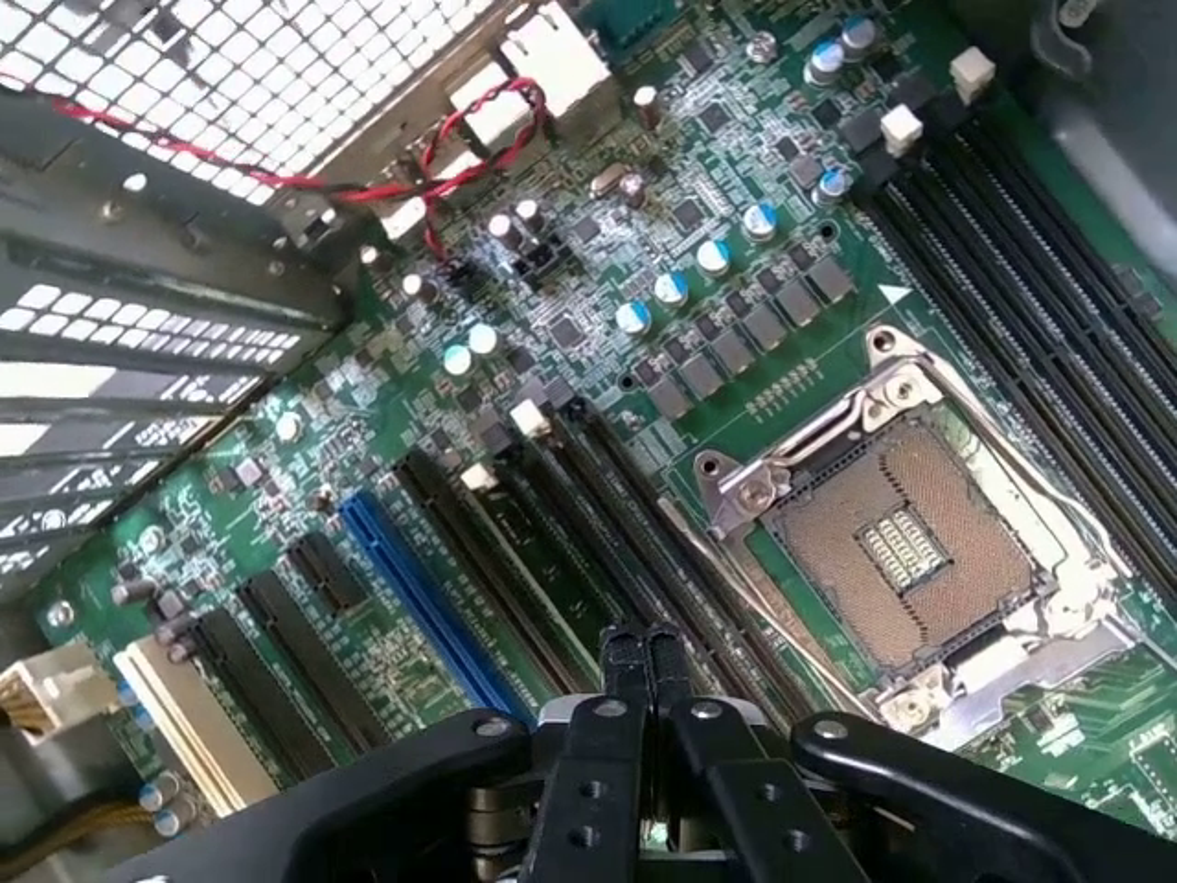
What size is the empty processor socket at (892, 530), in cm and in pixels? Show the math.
Real span ≈ 5.8 cm
Endpoints: (836, 456), (972, 635)
Apparent span = √((972 - 836)² + (635 - 456)²) = 225 px
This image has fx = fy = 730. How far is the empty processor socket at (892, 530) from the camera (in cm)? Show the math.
Depth = focal length · real span / apparent span = 730 · 5.8 / 225 = 18.8 cm
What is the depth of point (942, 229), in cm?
18.3
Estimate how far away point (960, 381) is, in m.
0.187
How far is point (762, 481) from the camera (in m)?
0.191
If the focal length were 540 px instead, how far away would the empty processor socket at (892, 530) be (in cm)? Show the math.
Depth = focal length · real span / apparent span = 540 · 5.8 / 225 = 13.9 cm
